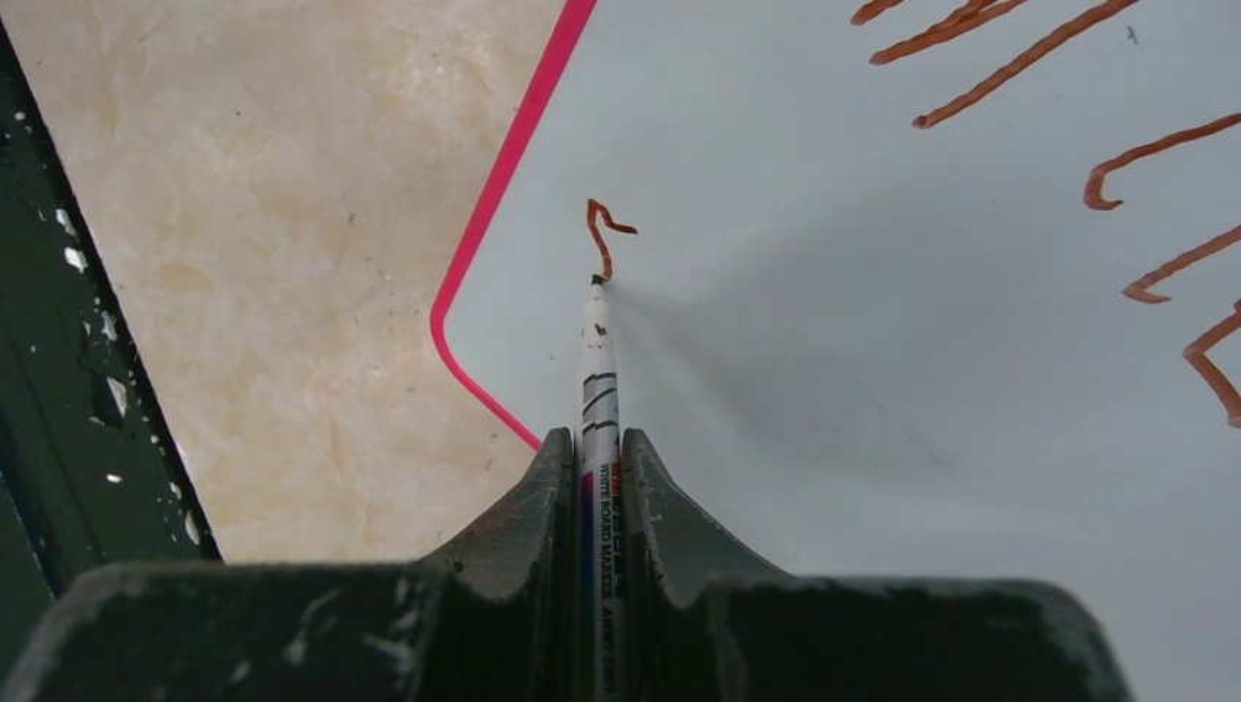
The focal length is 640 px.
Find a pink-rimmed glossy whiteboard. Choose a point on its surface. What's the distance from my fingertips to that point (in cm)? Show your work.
Where the fingertips would meet: pixel (604, 443), depth ≈ 14.9 cm
Pink-rimmed glossy whiteboard: pixel (910, 395), depth ≈ 15.4 cm
Ahead = object depth - fingertip depth = 15.4 - 14.9 = 0.5 cm
Right of the fingertips ≈ 7.5 cm
Down from the fingertips ≈ -1.1 cm
Distance = √(ahead² + right² + down²) = √(0.5² + 7.5² + (-1.1)²) = 7.6 cm
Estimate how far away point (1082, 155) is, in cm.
10.9
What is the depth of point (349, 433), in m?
0.274
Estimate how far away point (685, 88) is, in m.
0.138
